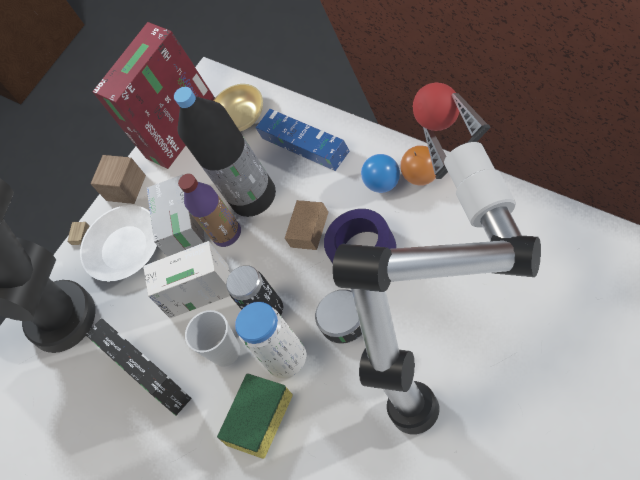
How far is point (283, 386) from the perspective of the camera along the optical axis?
180.8cm

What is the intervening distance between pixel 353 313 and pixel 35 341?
0.584m

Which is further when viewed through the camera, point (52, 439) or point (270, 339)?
point (52, 439)

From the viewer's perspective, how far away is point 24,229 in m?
3.155

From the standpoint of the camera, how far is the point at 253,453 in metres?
1.791

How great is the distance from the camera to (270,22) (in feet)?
10.657

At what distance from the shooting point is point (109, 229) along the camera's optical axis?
211.9cm

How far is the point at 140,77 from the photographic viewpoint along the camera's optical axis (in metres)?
2.004

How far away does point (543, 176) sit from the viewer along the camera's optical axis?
2.635 m

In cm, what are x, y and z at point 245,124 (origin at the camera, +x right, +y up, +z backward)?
(-14.0, 21.7, -214.7)

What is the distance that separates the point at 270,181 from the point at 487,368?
53.4 cm

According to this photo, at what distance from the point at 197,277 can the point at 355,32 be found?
89.4 centimetres

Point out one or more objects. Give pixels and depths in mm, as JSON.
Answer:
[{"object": "cup", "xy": [210, 335], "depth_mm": 1912}, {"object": "block", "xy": [77, 232], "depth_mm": 2130}]

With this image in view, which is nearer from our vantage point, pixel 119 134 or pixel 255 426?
pixel 255 426

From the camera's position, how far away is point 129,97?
2.001m

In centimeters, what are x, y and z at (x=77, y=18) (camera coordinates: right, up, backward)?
(-73.1, 66.8, -345.0)

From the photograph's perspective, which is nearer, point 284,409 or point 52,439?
point 284,409

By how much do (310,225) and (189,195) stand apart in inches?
8.33
